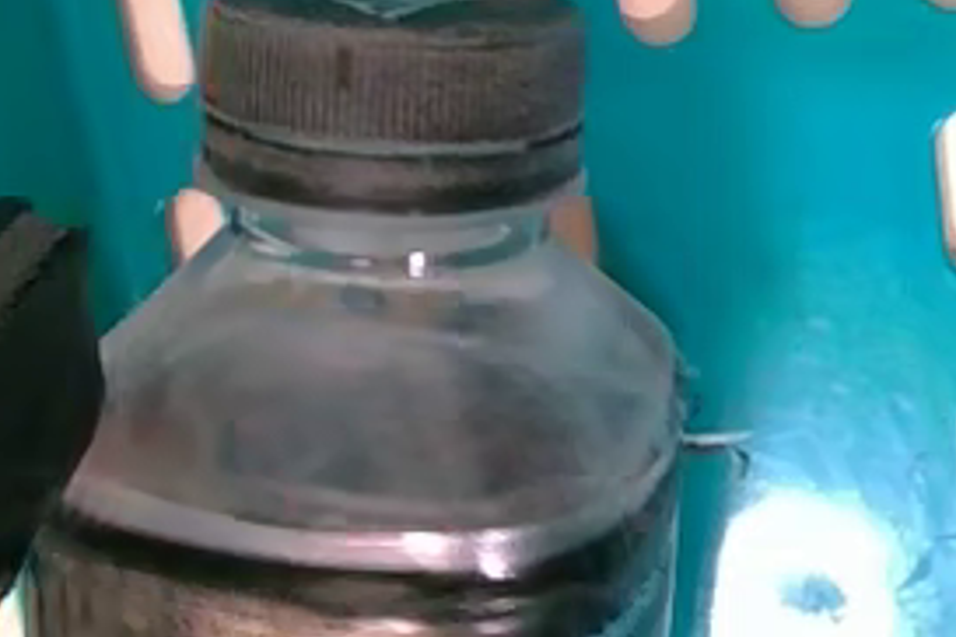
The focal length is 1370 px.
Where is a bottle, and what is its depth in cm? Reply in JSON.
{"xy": [351, 575], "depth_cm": 12.5}
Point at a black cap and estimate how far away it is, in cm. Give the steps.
Location: (421, 96)
Opposite edges: (200, 88), (578, 98)
Size in pixels = √((578 - 200)² + (98 - 88)²) = 378 px
True size ≈ 3.7 cm
Distance from the camera = focal length · true size / size in pixels = 1370 · 3.7 / 378 = 13.4 cm
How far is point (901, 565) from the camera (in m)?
0.188
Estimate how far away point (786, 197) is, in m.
0.180
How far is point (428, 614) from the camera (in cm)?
12.6
